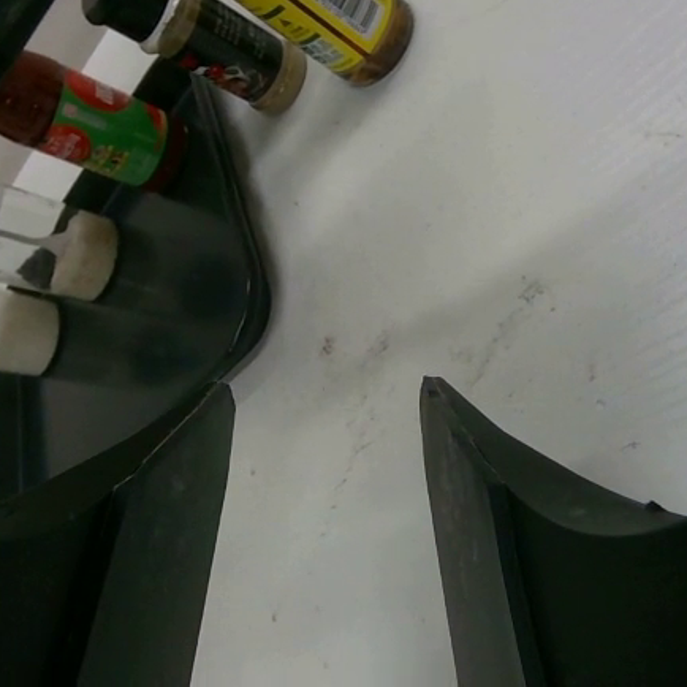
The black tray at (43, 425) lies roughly 15.9 inches from the fingertips.
